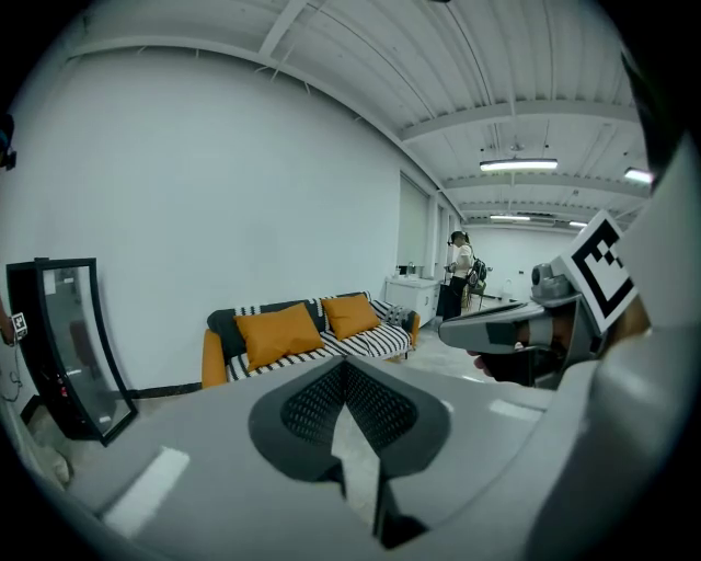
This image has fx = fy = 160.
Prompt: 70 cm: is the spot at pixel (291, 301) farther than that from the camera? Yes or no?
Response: yes

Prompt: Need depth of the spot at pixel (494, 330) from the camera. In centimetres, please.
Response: 9.6

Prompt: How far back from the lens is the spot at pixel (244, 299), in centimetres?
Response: 107.5

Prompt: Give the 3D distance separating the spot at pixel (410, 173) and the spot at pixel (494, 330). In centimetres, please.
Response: 311.7

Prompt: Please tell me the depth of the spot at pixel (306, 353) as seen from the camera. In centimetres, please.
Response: 102.9

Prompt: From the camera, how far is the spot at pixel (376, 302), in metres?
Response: 1.825

